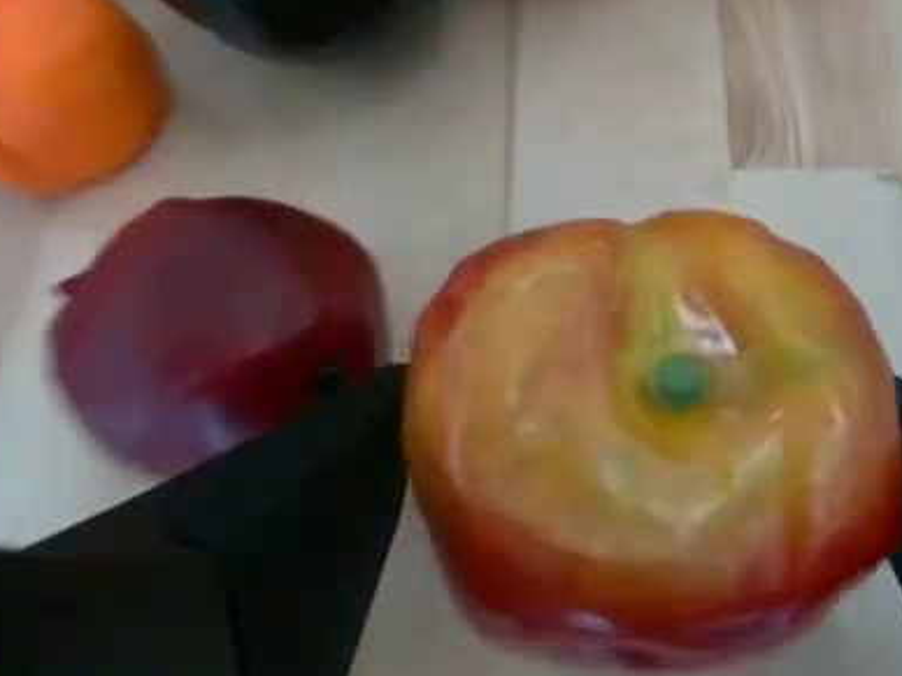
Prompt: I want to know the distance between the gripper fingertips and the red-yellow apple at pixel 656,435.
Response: 0.039 meters

